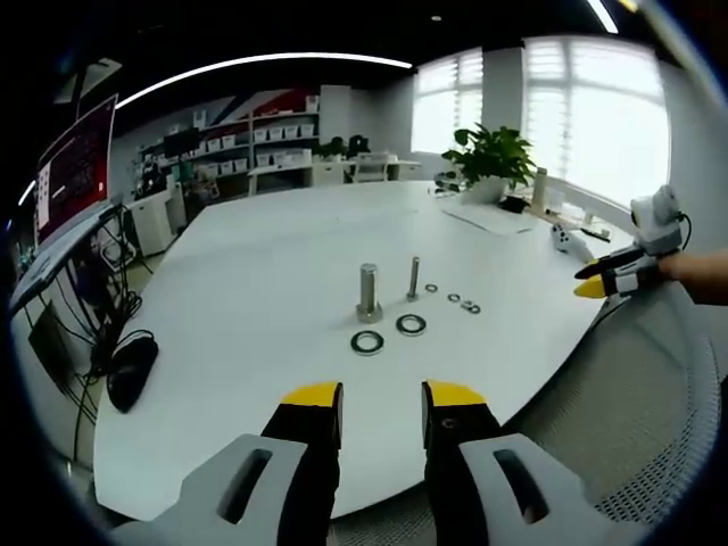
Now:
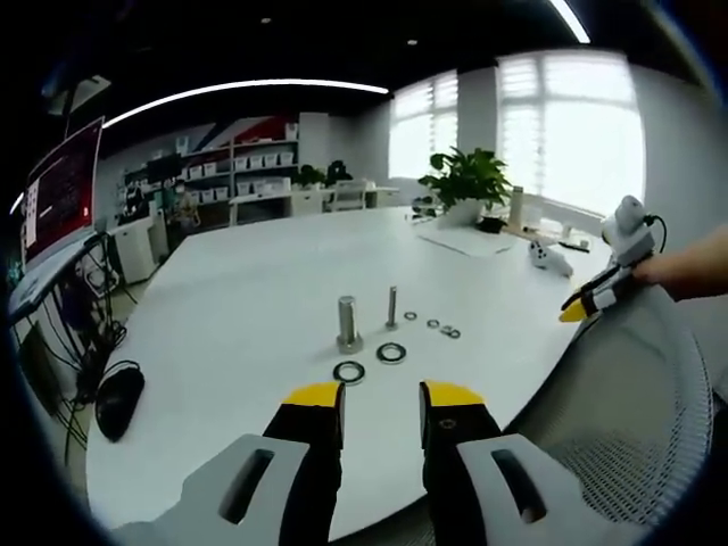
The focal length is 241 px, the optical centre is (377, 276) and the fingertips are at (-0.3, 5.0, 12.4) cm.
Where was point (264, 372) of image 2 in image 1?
[280, 340]
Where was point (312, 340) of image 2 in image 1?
[330, 309]
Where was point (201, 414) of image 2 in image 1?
[214, 384]
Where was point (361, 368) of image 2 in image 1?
[379, 338]
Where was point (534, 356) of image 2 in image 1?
[551, 338]
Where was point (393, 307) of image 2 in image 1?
[414, 278]
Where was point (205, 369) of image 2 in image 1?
[220, 338]
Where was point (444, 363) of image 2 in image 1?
[462, 339]
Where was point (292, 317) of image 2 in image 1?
[312, 285]
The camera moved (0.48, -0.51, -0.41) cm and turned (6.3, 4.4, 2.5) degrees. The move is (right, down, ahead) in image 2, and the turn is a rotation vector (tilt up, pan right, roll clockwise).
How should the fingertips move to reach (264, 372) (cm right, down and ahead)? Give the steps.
In image 1: (280, 340)
Lens distortion: too large to triangulate
Depth by eye ~ 23.6 cm
Right of the camera ~ -12.8 cm
Down from the camera ~ 10.8 cm
From the fingertips = (right, down, depth) - fingertips = (-12.8, 10.8, 23.6) - (-0.3, 5.0, 12.4) = (-12.5, 5.8, 11.2) cm
Would the fingertips close on that exact spot? no
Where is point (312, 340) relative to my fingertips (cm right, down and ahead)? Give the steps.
In image 1: (330, 309)
Lens distortion: small
With the camera's turn undone = (330, 309) rotated by (-6.3, -4.4, -2.5) degrees = (311, 340)
Shift in x = 311 - 312 = -1 px, too small to triangulate
Depth by eye ~ 29.4 cm
Right of the camera ~ -8.4 cm
Down from the camera ~ 8.2 cm
From the fingertips = (right, down, depth) - fingertips = (-8.4, 8.2, 29.4) - (-0.3, 5.0, 12.4) = (-8.1, 3.2, 17.0) cm
Would the fingertips close on that exact spot? no
